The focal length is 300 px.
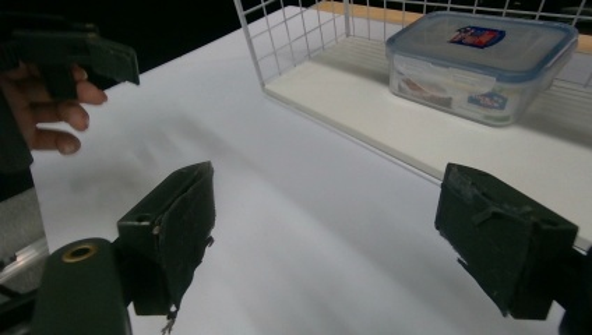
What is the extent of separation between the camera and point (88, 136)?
0.39 metres

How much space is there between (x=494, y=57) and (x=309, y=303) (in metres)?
0.22

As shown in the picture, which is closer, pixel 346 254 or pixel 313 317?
pixel 313 317

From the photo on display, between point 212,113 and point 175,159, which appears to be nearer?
point 175,159

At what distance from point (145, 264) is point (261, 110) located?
0.30 metres

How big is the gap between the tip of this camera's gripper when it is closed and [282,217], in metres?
0.13

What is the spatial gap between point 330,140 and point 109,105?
0.34m

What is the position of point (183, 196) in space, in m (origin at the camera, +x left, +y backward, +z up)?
(0.027, -0.074, -0.007)

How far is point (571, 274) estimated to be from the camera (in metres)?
0.06

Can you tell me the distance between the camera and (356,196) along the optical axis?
0.24 meters

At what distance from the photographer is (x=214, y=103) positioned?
1.261ft

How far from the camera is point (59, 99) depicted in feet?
0.78

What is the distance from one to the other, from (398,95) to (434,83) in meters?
0.05

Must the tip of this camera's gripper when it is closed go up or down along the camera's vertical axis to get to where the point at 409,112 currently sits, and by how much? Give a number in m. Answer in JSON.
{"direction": "up", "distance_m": 0.057}

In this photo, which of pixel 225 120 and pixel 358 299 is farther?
pixel 225 120

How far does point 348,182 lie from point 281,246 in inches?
3.02

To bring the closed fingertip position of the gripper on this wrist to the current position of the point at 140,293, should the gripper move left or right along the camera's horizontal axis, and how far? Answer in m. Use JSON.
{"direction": "left", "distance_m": 0.043}

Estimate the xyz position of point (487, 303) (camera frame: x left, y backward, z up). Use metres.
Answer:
(-0.107, -0.167, -0.076)

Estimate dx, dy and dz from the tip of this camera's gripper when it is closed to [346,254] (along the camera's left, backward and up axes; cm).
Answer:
(-2.6, -9.2, -5.2)

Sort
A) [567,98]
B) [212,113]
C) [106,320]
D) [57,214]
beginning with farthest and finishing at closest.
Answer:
1. [212,113]
2. [57,214]
3. [567,98]
4. [106,320]

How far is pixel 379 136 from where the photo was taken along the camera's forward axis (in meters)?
0.26

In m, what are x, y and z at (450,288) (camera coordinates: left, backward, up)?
(-0.091, -0.176, -0.071)

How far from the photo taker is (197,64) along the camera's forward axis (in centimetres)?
48.4

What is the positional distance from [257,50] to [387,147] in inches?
12.24

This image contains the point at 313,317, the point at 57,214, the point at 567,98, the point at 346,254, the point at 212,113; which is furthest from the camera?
the point at 212,113

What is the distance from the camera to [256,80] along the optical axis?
409mm

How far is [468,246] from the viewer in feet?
0.27
